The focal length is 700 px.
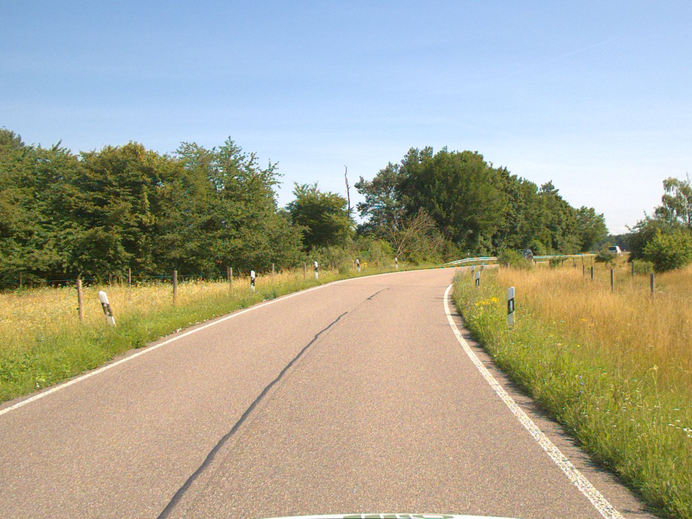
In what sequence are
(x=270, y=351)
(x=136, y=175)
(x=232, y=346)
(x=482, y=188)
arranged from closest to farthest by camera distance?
(x=270, y=351), (x=232, y=346), (x=136, y=175), (x=482, y=188)

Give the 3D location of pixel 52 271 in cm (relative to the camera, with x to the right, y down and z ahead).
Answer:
(-1947, 76, 4678)

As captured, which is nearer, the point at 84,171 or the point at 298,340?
the point at 298,340

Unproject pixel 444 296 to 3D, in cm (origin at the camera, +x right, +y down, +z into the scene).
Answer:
(351, 127, 2474)

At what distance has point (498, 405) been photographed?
24.0 ft

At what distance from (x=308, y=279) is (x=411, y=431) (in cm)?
2649

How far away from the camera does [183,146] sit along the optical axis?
177ft

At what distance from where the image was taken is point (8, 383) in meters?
8.36

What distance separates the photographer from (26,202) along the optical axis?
47588mm

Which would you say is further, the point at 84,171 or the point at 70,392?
the point at 84,171

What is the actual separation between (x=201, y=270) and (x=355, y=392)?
4358 centimetres

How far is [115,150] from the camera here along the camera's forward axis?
4957 cm

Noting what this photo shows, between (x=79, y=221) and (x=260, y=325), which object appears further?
(x=79, y=221)

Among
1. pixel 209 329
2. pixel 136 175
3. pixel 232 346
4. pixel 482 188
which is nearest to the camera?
pixel 232 346

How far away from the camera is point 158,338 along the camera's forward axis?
43.8ft

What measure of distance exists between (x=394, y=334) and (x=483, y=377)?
4.63 m

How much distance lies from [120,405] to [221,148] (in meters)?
51.2

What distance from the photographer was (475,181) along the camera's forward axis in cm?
7704

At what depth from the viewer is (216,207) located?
185 ft

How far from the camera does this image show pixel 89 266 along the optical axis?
46879mm

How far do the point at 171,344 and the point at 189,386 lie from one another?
4.49m

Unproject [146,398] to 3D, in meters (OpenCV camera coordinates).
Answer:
(-2.20, 1.47, 7.76)

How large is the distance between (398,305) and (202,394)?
1335cm
